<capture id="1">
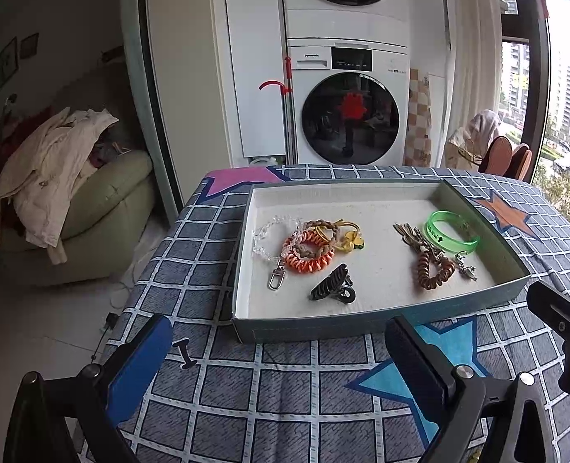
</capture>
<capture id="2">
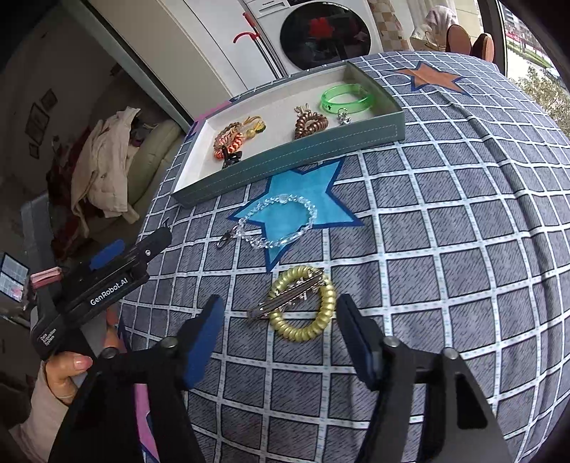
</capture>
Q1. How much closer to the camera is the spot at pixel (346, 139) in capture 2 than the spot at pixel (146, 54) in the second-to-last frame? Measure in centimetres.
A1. 51.4 cm

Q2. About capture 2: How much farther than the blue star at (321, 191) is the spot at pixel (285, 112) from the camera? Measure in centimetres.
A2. 10.0 cm

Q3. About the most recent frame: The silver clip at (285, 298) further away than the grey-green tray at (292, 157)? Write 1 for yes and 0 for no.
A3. 0

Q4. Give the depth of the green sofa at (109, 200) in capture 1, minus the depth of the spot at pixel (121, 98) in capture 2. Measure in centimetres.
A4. -20.2 cm

